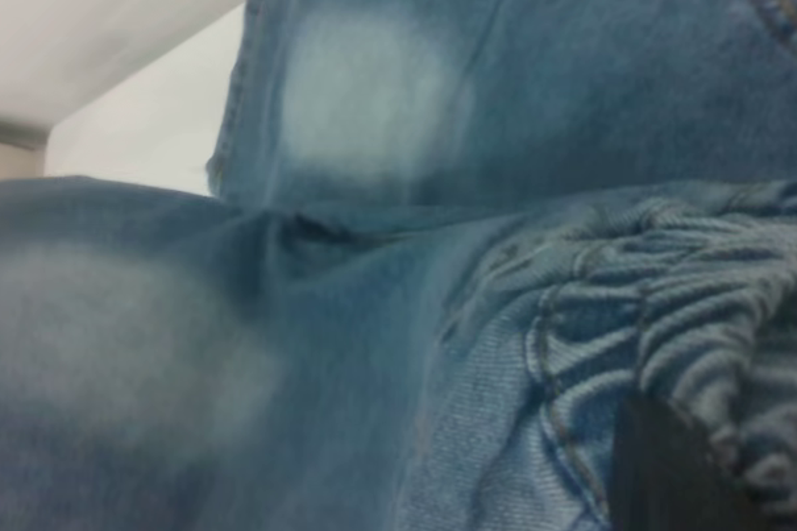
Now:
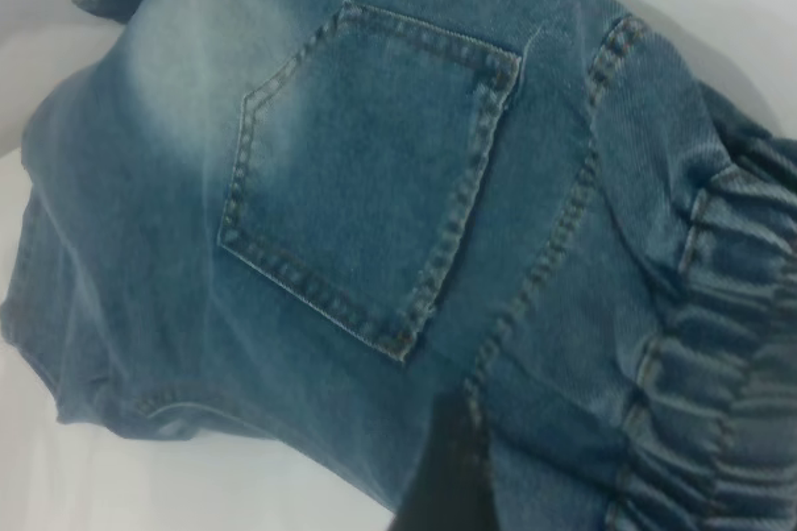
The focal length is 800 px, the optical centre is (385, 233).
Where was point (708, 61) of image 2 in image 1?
out of view
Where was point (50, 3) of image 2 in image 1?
out of view
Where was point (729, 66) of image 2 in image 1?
out of view
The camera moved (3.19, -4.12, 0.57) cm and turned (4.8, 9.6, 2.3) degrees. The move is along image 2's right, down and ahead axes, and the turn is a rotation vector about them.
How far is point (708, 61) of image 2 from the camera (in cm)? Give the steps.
Match in image 1: out of view, so can't triangulate
Depth: about 26.7 cm
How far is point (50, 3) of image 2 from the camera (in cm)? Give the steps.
Match in image 1: out of view, so can't triangulate
Depth: about 50.6 cm
